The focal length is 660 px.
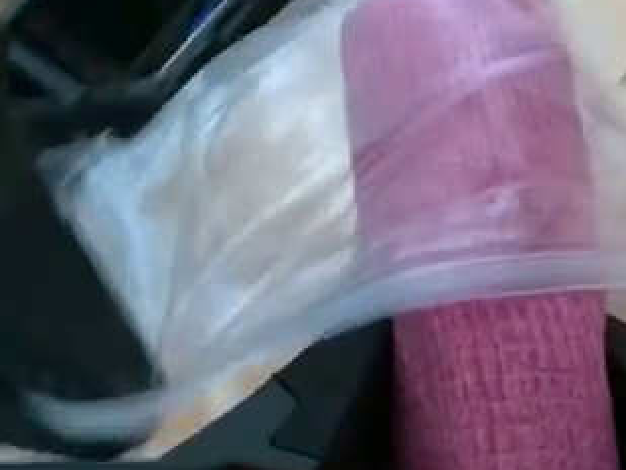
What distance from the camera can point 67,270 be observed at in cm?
10.7

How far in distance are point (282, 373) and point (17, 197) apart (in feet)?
0.202

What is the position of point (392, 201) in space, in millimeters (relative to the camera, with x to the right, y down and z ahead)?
(11, -5, 90)

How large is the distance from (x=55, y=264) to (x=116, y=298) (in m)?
0.010

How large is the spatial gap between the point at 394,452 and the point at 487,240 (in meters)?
0.030

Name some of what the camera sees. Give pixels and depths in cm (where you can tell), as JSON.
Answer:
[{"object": "pink bandage roll", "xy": [471, 130], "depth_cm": 8.6}, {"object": "clear plastic bag", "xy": [260, 211]}]

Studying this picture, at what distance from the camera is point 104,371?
0.094m

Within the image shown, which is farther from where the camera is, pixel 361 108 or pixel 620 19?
pixel 620 19

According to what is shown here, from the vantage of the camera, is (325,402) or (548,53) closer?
(325,402)

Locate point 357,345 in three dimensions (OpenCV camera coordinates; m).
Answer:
(0.006, 0.014, 0.085)

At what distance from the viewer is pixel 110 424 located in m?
0.091

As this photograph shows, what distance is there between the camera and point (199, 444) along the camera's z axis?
0.209ft

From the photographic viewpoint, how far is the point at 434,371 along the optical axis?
0.260ft

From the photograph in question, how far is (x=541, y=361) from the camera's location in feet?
0.246

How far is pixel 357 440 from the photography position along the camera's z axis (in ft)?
0.234

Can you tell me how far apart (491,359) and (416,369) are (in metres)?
0.010

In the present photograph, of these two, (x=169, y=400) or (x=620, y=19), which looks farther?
(x=620, y=19)

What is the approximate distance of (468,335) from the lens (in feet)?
0.256
